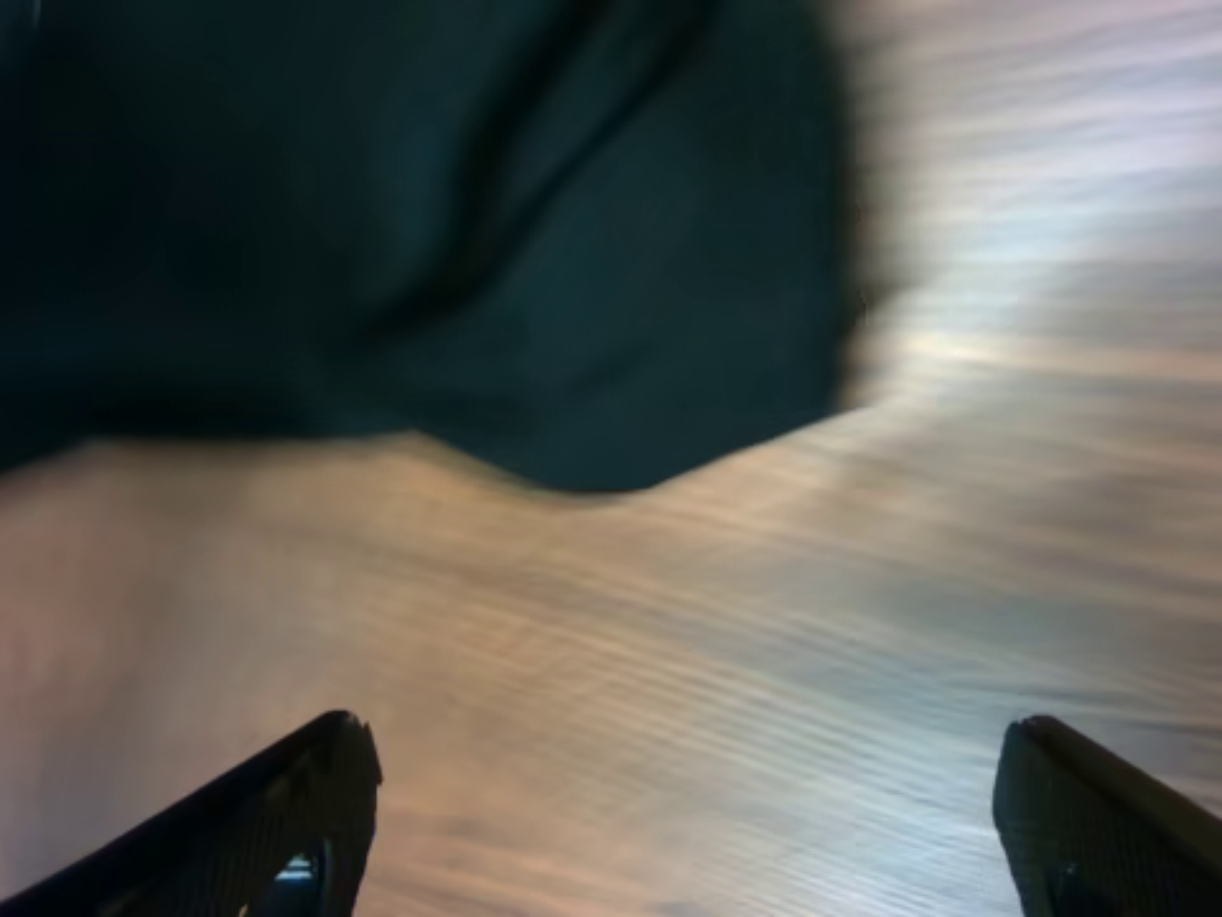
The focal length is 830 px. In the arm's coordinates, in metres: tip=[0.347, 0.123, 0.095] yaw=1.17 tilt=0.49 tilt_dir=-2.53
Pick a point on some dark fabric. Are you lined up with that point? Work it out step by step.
Dark fabric: at (271, 217)
Spot straight below the gripper: (878, 535)
Offset right in the image ~ -0.194 m
Offset up in the image ~ 0.079 m
Image right, in the arm's axes = (cos(yaw), sin(yaw)) = (cos(1.17), sin(1.17)) = (0.390, 0.921)
Image up, in the arm's axes = (-sin(yaw), cos(yaw)) = (-0.921, 0.390)
Move = offset right * image right + offset up * image up = -0.194 * (0.390, 0.921) + 0.079 * (-0.921, 0.390) = (-0.148, -0.148) m
New position = tip + move = (0.347, 0.123) + (-0.148, -0.148) = (0.199, -0.025) m
Length of the move = sqrt((-0.148)**2 + (-0.148)**2) = 0.209 m
Lined up (within 0.02 m)? 0.209 >= 0.02, so no
